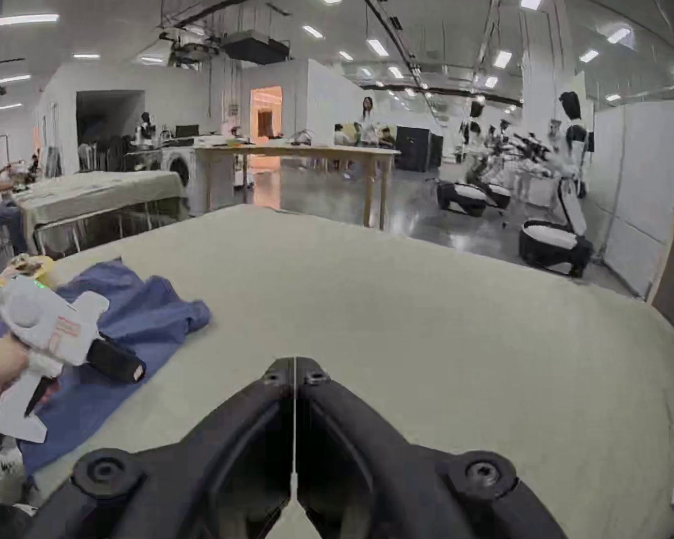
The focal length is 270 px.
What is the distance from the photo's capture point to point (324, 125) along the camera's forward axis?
694.0cm

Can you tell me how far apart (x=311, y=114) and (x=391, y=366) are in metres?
7.351

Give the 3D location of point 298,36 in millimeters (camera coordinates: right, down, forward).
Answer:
(-926, -7281, 6391)

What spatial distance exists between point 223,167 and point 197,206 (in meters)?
0.508

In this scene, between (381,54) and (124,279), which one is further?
(381,54)

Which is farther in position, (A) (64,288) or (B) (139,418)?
(A) (64,288)

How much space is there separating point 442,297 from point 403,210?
3080mm

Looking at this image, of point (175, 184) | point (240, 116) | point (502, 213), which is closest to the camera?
point (175, 184)

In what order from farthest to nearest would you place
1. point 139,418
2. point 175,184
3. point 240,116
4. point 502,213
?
1. point 240,116
2. point 502,213
3. point 175,184
4. point 139,418

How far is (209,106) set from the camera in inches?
250.42

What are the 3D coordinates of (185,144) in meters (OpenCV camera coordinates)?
(-1.501, -1.253, 2.255)

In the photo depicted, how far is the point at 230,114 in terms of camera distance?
6.723 meters

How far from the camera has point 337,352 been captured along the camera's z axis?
0.457 metres

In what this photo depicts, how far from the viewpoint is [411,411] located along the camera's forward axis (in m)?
0.352

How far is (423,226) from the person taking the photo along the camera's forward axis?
294.1 centimetres

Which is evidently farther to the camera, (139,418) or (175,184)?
(175,184)

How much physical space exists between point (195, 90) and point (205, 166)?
6044mm

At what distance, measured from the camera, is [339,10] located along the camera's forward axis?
537.1 centimetres

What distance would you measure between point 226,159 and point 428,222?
2.390 metres

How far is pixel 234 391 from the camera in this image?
13.80 inches

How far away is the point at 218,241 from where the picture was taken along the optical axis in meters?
0.872

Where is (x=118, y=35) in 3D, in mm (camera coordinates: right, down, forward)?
(-4847, -5410, 3186)

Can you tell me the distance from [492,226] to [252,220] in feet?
10.243
